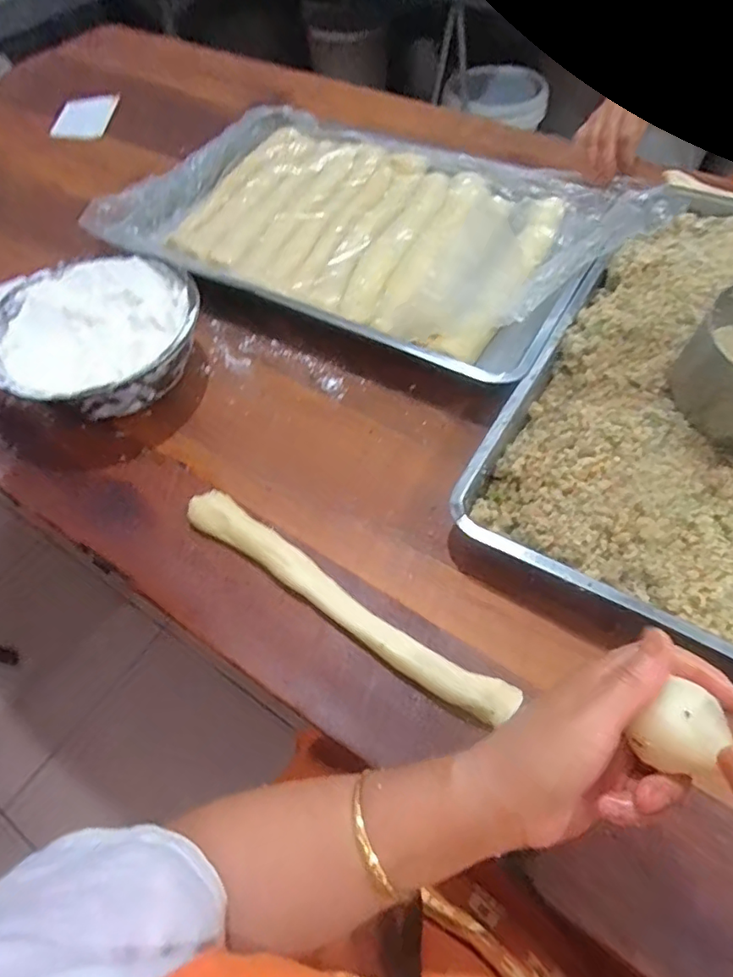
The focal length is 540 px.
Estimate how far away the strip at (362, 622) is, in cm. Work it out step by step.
Opposite edges: (190, 503), (511, 715)
Real size ≈ 33.2 cm
Size in pixels = sqrt((511 - 190)^2 + (715 - 503)^2) = 385 px
Distance from the camera = focal length * real size / size in pixels = 540 * 33.2 / 385 = 46.6 cm
